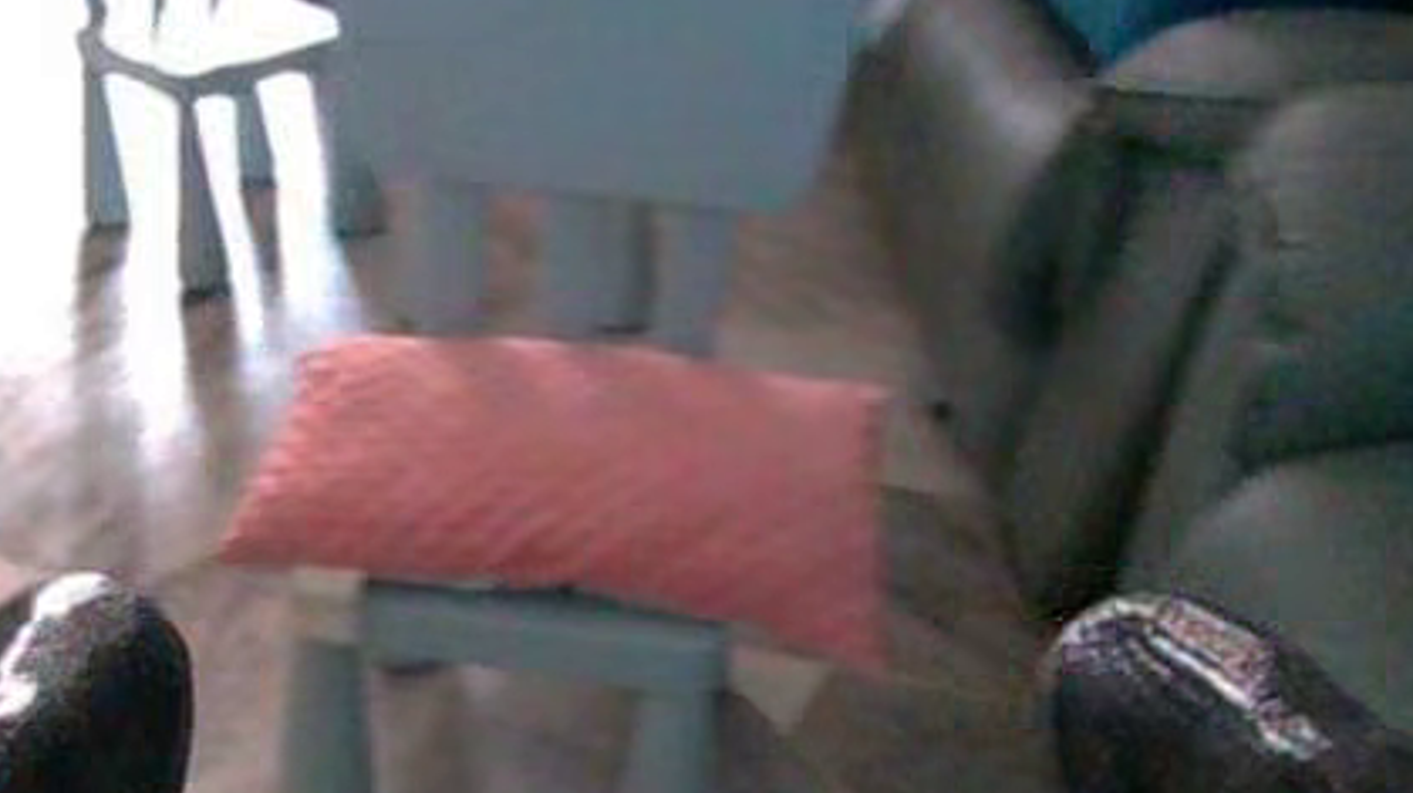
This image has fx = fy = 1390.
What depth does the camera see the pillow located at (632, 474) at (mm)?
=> Approximately 854 mm.
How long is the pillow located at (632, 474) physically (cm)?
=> 38 cm.
